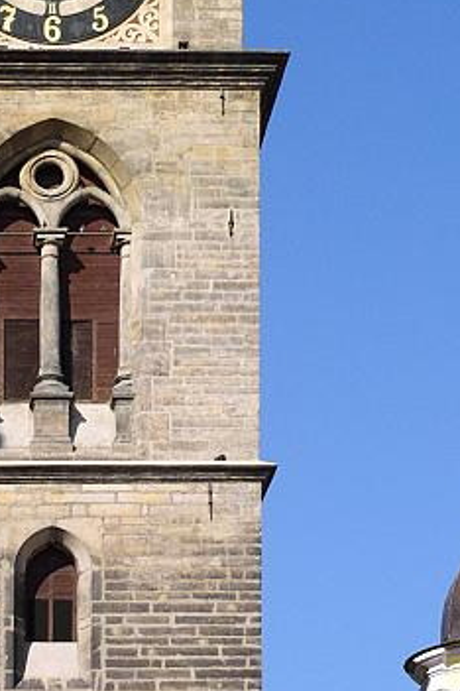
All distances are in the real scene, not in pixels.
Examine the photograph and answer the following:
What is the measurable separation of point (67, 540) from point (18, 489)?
557mm

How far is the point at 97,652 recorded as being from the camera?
37.7m

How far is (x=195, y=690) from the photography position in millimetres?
37469

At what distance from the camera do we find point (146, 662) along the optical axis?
3759 centimetres

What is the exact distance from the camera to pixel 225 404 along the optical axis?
1508 inches

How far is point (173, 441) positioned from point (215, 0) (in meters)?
3.79

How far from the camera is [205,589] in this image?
1486 inches

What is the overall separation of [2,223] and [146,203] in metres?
1.19

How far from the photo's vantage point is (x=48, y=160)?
1537 inches

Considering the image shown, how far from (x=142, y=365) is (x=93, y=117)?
2.12m

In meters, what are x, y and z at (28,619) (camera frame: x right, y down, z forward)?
(-1.58, 2.14, 37.93)

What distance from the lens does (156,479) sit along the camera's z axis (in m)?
38.0

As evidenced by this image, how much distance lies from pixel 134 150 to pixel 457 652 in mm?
18492

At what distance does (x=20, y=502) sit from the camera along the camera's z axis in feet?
124

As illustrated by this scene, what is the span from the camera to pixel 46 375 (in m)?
38.5

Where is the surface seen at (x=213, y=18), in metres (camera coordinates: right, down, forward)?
(-0.14, -2.66, 39.36)

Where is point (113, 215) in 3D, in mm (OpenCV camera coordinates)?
(-943, -1046, 38961)

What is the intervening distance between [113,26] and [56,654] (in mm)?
5277
